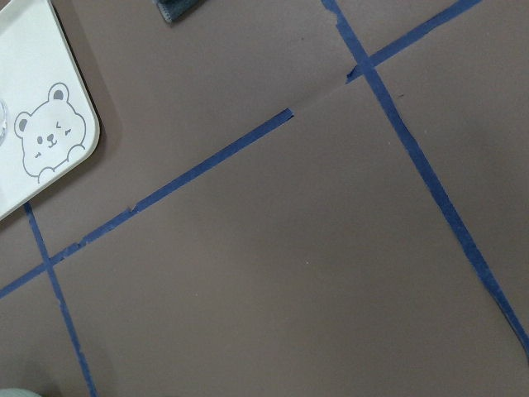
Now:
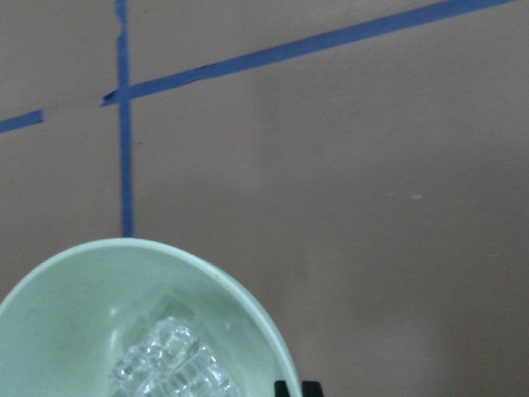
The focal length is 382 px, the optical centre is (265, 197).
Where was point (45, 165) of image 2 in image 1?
[313, 149]
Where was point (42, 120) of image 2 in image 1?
[293, 114]
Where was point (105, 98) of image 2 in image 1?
[348, 75]
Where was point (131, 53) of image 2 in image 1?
[358, 31]
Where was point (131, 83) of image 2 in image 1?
[368, 54]
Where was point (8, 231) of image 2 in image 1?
[298, 214]
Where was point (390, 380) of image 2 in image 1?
out of view
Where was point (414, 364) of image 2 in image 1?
out of view
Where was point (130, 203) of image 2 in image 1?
[412, 146]
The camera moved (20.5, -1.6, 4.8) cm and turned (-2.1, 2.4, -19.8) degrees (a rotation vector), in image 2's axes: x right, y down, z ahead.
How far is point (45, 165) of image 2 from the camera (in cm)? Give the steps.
Match in image 1: (313, 149)
Lens distortion: small
Corrected for the turn = (313, 149) rotated by (2.1, -2.4, 19.8) degrees = (313, 152)
Disparity in x = 313 - 45 = 268 px
Pixels from centre = 313 - 265 = 48 px
Depth = (focal length * move right - pixels from centre * move ahead) / disparity = (382 * 20.5 - 48 * 4.8) / 268 = (7831 - 230.4) / 268 = 7600.6 / 268 = 28.4 cm
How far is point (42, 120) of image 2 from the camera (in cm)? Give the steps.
Match in image 1: (293, 114)
Lens distortion: small
Corrected for the turn = (293, 114) rotated by (2.1, -2.4, 19.8) degrees = (306, 112)
Disparity in x = 306 - 42 = 264 px
Pixels from centre = 306 - 265 = 41 px
Depth = (focal length * move right - pixels from centre * move ahead) / disparity = (382 * 20.5 - 41 * 4.8) / 264 = (7831 - 196.8) / 264 = 7634.2 / 264 = 28.9 cm
